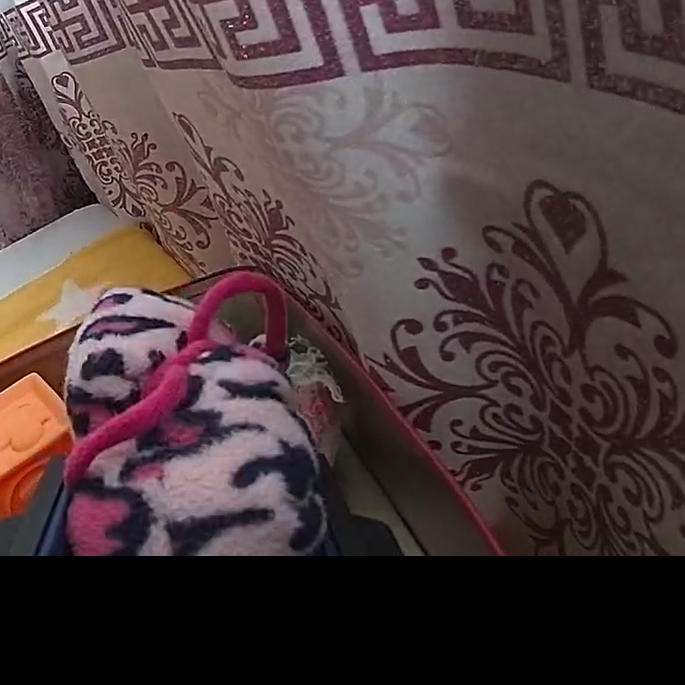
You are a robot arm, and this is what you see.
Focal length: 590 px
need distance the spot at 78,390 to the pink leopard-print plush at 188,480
Approximately 3.7 centimetres.
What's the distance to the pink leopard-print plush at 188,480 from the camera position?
Somewhere near 8.6 centimetres.
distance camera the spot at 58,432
Estimated at 19.7 centimetres.
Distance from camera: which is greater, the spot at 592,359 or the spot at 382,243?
It's the spot at 382,243.
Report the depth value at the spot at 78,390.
It's about 10.7 centimetres away.
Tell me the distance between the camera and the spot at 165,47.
17.4 centimetres from the camera.
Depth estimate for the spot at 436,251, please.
It's 14.6 centimetres away.
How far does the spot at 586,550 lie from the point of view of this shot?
It's 15.2 centimetres away.
